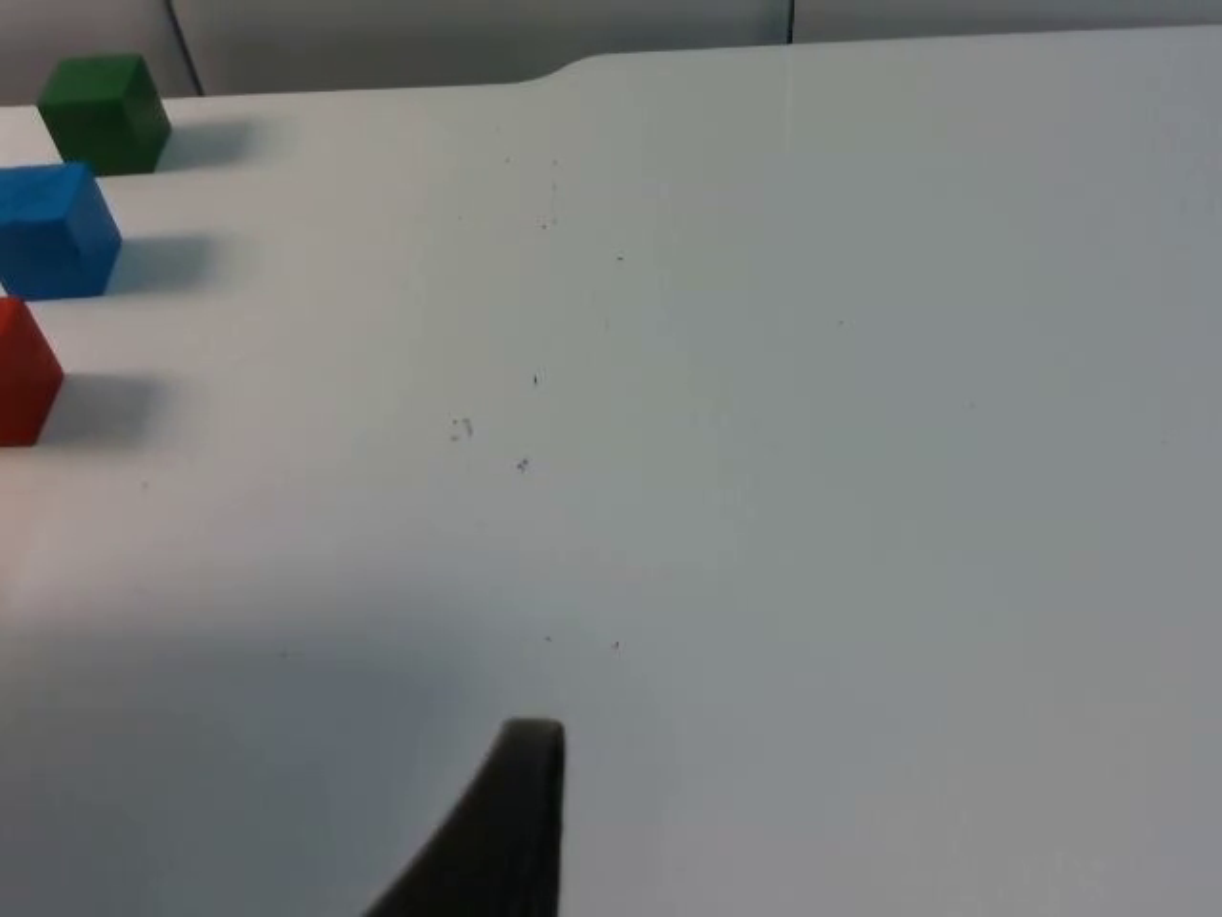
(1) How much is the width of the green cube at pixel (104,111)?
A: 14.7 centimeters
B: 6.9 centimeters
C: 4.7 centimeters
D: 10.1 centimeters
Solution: B
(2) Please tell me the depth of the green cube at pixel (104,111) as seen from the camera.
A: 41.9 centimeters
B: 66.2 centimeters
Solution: B
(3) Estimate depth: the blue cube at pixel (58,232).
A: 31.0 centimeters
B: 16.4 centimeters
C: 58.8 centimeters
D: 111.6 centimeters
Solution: C
